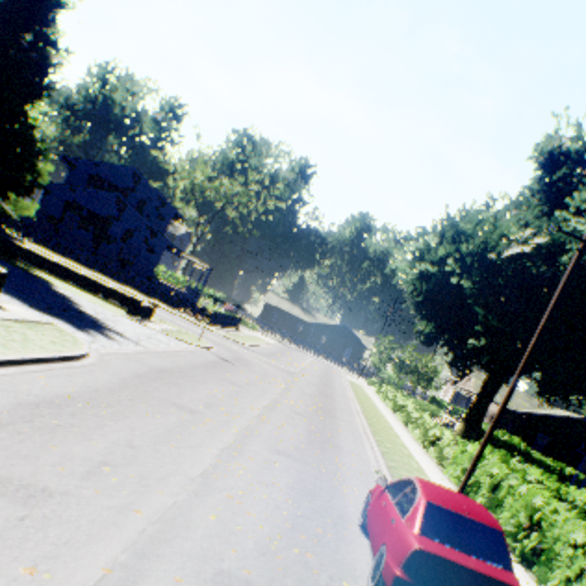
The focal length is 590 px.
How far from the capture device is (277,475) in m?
12.2

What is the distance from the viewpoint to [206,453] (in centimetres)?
1156

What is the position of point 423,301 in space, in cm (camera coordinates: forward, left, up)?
(4237, -943, -95)

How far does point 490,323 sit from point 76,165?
4342cm

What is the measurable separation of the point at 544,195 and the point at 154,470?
3524 centimetres

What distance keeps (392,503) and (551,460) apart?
48.3 metres

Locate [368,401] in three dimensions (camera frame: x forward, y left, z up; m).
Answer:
(44.26, -5.82, -8.56)

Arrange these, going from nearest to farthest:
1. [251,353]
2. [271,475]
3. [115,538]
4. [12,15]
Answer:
[115,538] < [271,475] < [12,15] < [251,353]

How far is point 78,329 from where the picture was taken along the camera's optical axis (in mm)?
19117

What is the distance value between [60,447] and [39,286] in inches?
732

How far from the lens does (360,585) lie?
26.5 feet

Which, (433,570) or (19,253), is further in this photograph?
(19,253)

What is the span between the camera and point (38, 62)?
32.0 meters

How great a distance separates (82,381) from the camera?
13.1 metres

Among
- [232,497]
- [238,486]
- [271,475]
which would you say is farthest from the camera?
[271,475]

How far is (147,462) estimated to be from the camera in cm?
953

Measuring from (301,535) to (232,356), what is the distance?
23.5m

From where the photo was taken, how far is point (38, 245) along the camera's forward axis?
1906 inches

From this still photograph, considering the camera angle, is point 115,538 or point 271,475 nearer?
point 115,538

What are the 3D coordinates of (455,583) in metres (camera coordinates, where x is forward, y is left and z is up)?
(7.10, -2.14, -3.83)

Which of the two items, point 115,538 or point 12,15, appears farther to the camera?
point 12,15

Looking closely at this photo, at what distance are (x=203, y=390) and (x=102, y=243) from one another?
124ft

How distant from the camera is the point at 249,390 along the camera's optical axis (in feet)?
74.8
